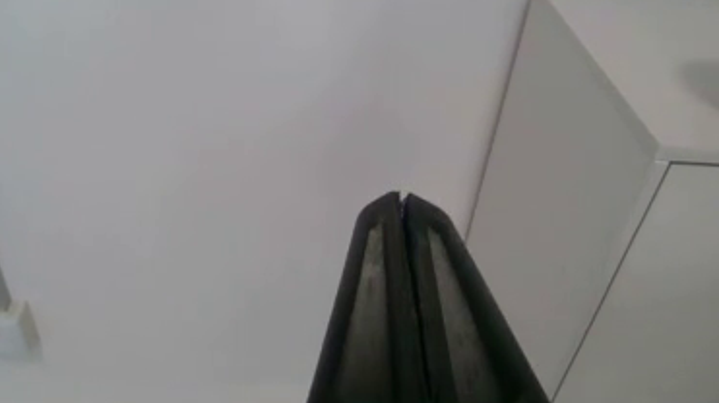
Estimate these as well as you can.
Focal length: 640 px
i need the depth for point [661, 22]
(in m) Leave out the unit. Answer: 0.534
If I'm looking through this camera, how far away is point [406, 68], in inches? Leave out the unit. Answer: 25.6
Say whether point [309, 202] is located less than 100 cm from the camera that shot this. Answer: yes
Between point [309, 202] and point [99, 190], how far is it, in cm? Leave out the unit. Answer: 23.8
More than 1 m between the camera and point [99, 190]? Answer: no
